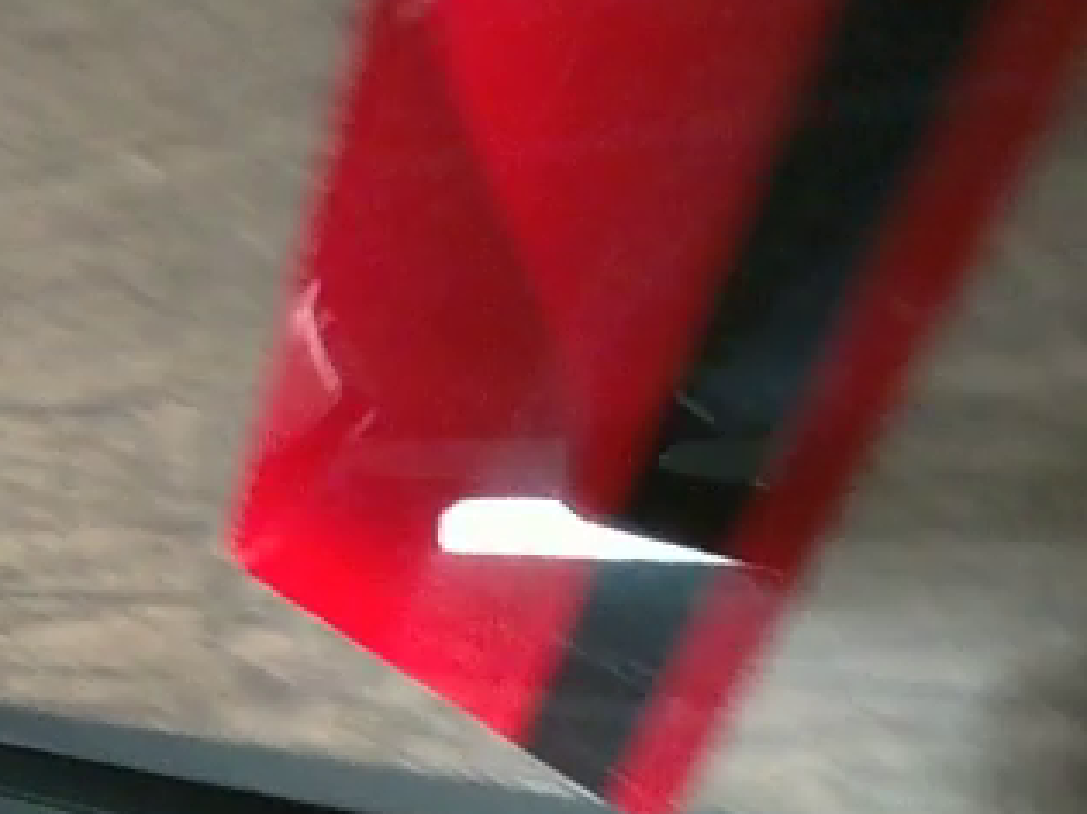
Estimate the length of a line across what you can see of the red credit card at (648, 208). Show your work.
Real span ~ 5.3 cm
Edges: (359, 49), (912, 353)
Span in pixels = sqrt((912 - 359)**2 + (353 - 49)**2) = 631 px
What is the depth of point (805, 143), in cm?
9.9
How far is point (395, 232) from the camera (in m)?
0.121
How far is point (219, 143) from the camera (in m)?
0.128
